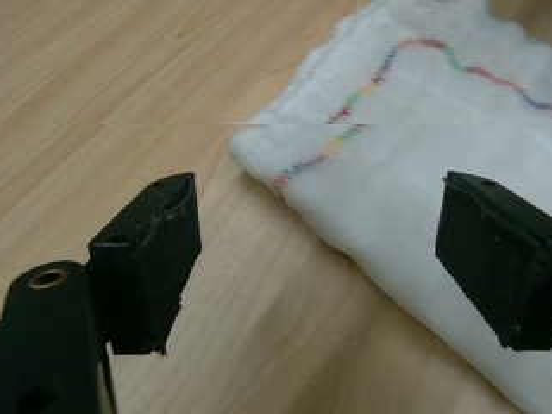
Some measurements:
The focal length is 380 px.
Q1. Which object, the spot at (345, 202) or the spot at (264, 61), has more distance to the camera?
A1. the spot at (264, 61)

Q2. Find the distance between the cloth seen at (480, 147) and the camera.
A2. ~15.2 centimeters

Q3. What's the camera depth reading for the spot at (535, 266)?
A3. ~6.4 centimeters

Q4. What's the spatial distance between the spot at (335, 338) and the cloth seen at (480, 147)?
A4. ~9.9 centimeters

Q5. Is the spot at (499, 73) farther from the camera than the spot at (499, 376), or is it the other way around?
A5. the spot at (499, 73)

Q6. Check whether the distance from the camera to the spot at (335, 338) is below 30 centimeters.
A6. yep

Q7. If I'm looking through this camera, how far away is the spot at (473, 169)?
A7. ~14.8 centimeters

